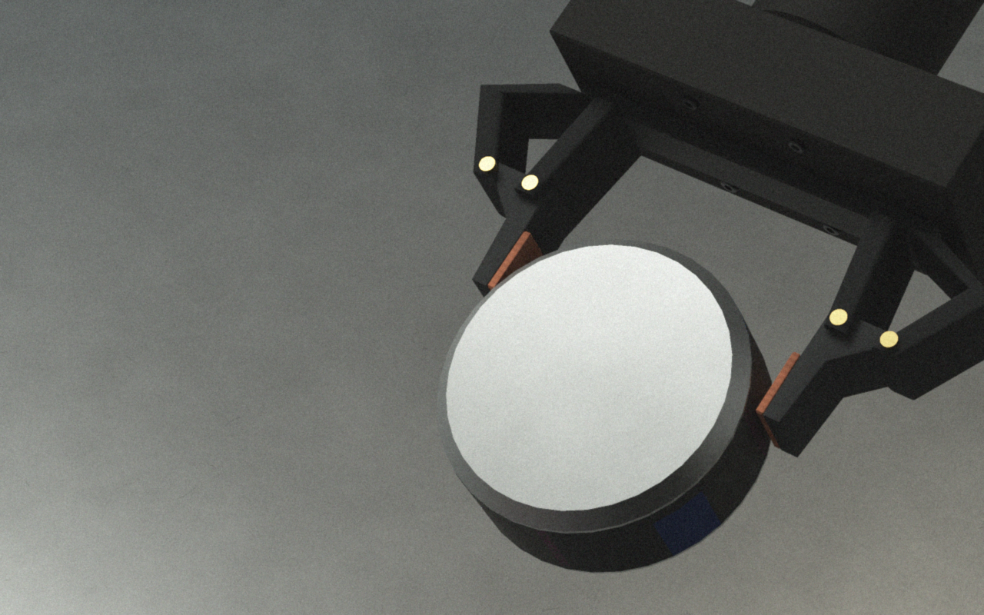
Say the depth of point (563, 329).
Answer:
about 27.8 inches
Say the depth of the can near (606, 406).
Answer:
about 27.2 inches
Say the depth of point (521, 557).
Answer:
about 42.0 inches
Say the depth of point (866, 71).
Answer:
about 27.6 inches
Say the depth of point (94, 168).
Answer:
about 47.8 inches
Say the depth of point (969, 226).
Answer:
about 27.4 inches
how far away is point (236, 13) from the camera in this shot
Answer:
about 51.2 inches
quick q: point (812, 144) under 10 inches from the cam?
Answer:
nope
